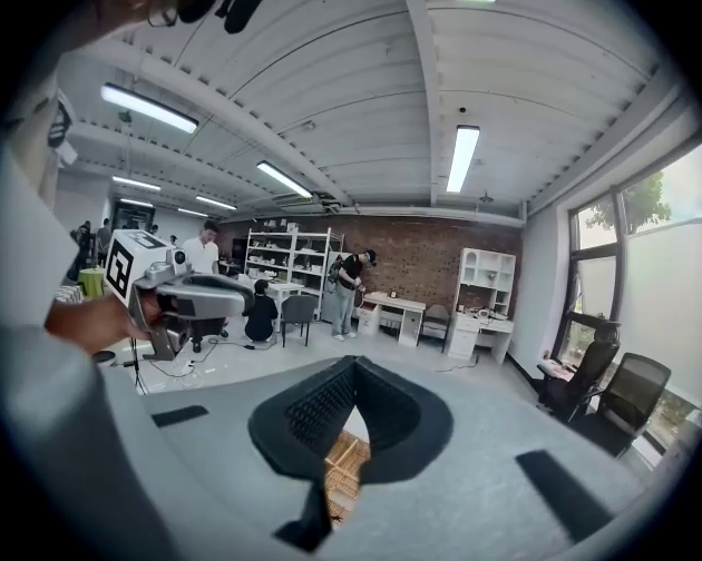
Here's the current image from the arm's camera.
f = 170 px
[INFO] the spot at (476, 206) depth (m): 2.778
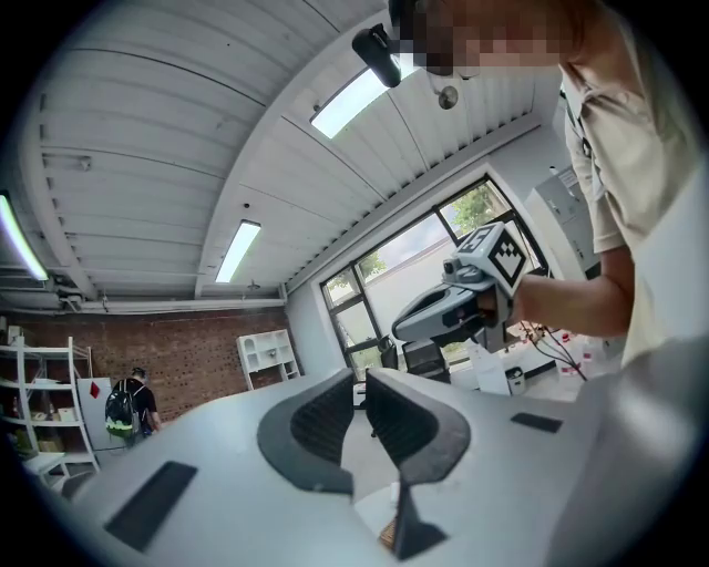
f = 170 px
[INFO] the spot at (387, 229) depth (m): 2.488
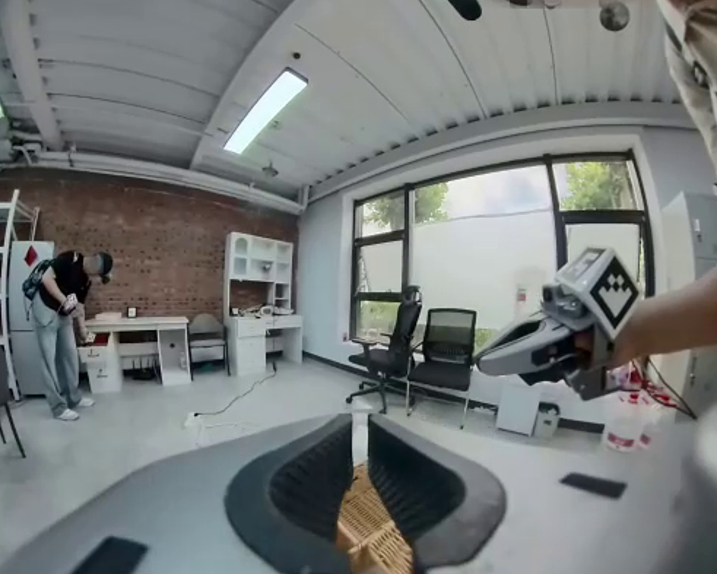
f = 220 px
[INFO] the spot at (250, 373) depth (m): 2.578
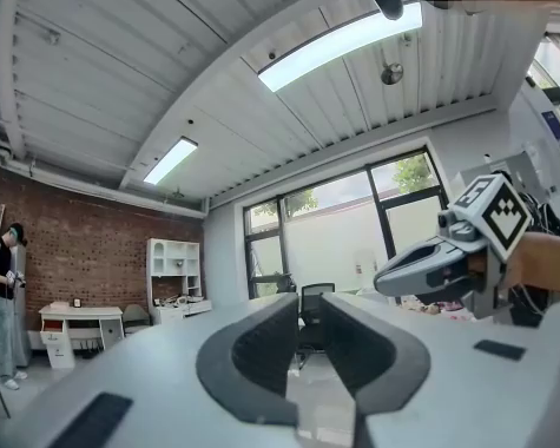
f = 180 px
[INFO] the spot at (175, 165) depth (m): 1.996
